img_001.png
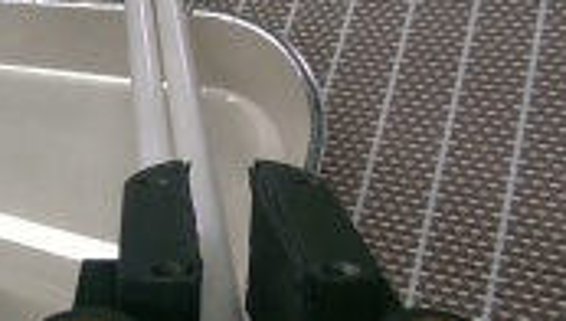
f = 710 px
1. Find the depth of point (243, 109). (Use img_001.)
Close to 15 cm.
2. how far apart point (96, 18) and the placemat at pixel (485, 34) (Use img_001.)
Estimated: 8 cm.
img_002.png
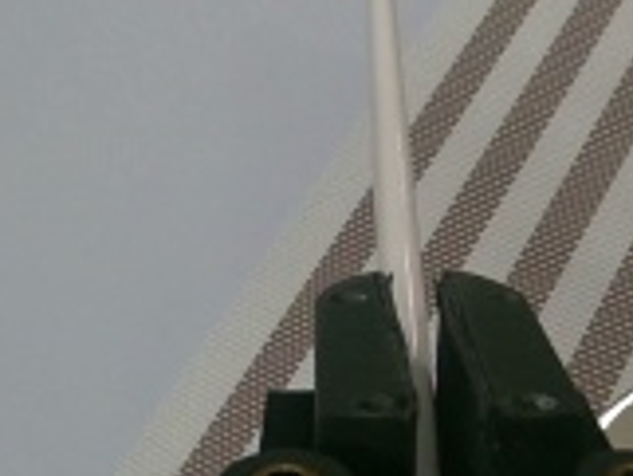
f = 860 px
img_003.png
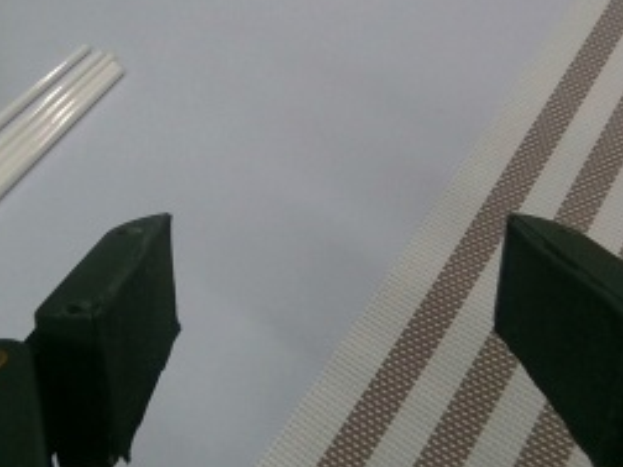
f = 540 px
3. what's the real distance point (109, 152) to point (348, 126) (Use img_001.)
About 5 cm, straight-line.
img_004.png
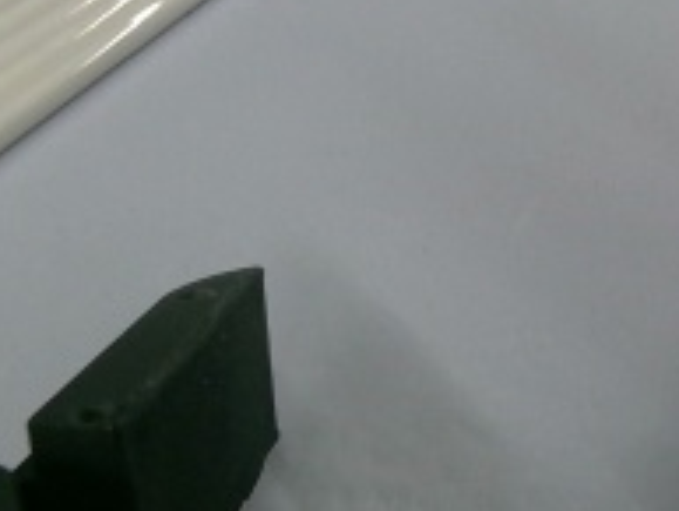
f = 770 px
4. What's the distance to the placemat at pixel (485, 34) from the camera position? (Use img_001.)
About 16 cm from the camera.
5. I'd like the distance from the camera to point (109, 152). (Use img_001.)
15 cm or so.
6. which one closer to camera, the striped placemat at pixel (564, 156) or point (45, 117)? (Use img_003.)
I'd say the striped placemat at pixel (564, 156).
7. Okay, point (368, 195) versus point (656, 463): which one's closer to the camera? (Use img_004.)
Going with point (656, 463).
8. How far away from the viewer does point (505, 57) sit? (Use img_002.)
24 cm from the camera.
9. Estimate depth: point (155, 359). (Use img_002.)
Approximately 22 cm.
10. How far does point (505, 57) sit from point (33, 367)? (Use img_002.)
Around 16 cm.
